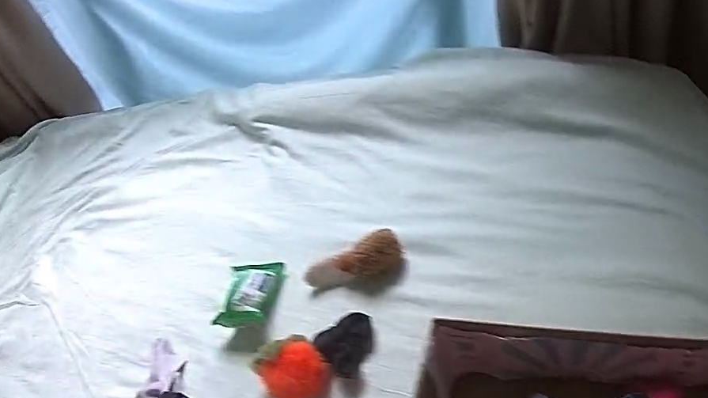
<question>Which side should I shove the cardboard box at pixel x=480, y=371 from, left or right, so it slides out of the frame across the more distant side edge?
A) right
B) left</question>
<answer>A) right</answer>
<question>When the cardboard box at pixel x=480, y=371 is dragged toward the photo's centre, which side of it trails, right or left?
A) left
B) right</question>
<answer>B) right</answer>
